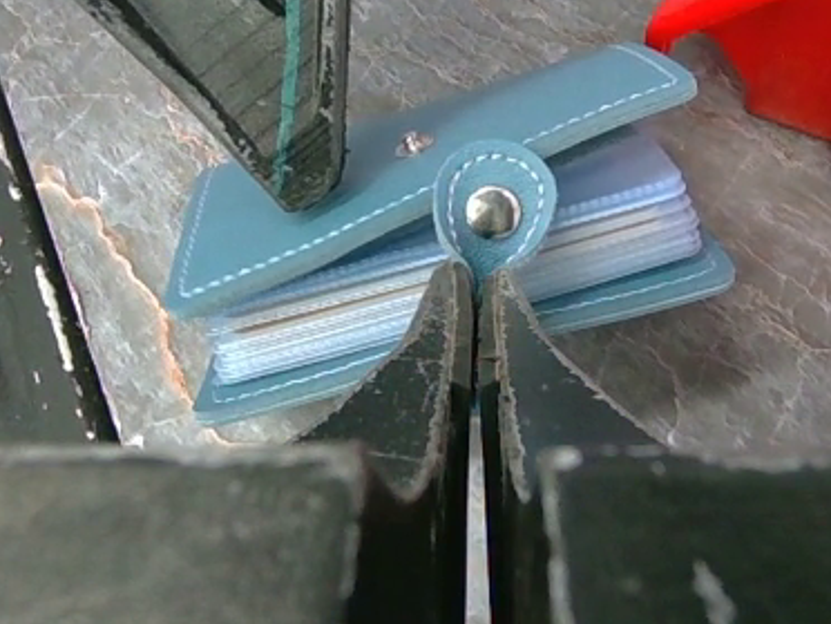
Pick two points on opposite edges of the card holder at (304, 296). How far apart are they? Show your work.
Physical size ≈ 9.4 cm
Edge pixels: (167, 299), (675, 167)
Size in pixels = sqrt((675 - 167)^2 + (299 - 167)^2) = 525 px
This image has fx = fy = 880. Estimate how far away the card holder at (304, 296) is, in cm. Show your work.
Depth = focal length * physical size / size in pixels = 880 * 9.4 / 525 = 15.8 cm
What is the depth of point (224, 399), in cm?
16.2
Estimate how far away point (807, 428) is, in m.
0.18
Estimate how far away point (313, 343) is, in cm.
16.4
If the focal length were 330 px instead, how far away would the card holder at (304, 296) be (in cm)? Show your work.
Depth = focal length * physical size / size in pixels = 330 * 9.4 / 525 = 5.9 cm
